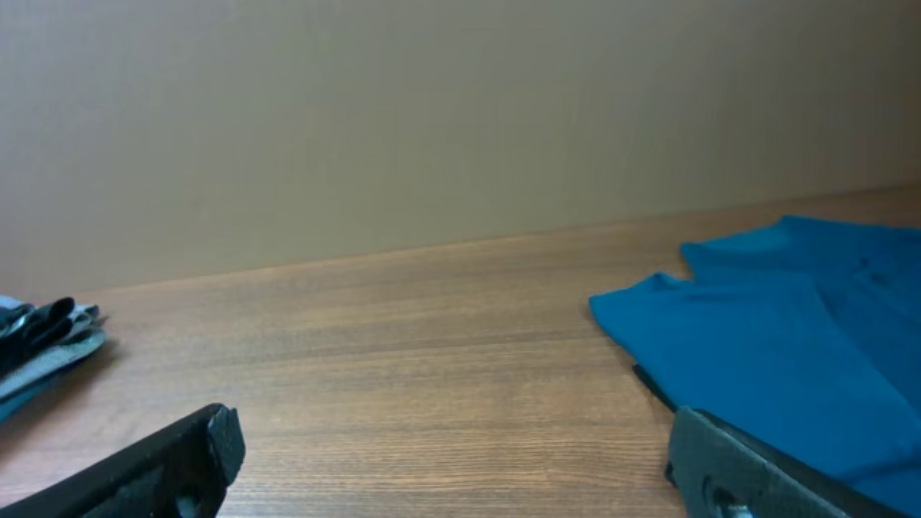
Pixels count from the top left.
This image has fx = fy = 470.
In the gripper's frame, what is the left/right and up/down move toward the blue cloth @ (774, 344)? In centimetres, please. right 23.4 / down 12.9
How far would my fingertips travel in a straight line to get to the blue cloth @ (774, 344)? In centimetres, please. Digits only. 34.2
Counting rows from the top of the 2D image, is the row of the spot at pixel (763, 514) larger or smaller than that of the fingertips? larger
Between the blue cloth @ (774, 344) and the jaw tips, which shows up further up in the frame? the blue cloth @ (774, 344)
